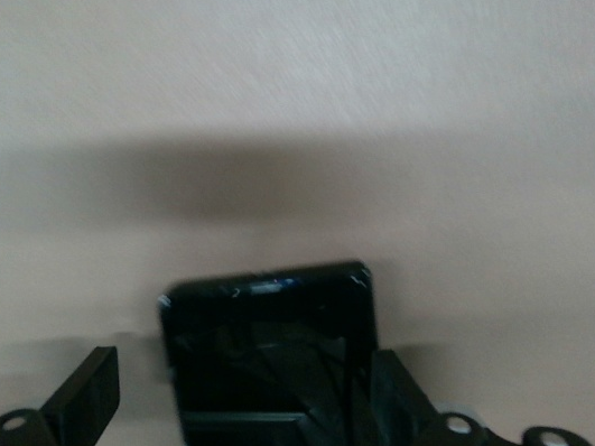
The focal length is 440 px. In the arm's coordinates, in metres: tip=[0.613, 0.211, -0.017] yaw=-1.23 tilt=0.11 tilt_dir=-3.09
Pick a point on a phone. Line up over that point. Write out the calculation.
Phone: pixel (270, 346)
Where the gripper would land: (246, 358)
Error right in the picture ~ 0.011 m
Error up in the picture ~ 0.015 m
Picture right, in the arm's axes = (cos(yaw), sin(yaw)) = (cos(-1.23), sin(-1.23)) = (0.334, -0.942)
Picture up, in the arm's axes = (-sin(yaw), cos(yaw)) = (0.942, 0.334)
Move = error right * picture right + error up * picture up = 0.011 * (0.334, -0.942) + 0.015 * (0.942, 0.334) = (0.018, -0.005) m
New position = tip + move = (0.613, 0.211) + (0.018, -0.005) = (0.631, 0.206) m
Length of the move = sqrt(0.018**2 + (-0.005)**2) = 0.019 m
Already lined up (within 0.02 m)? 0.019 < 0.02, so yes
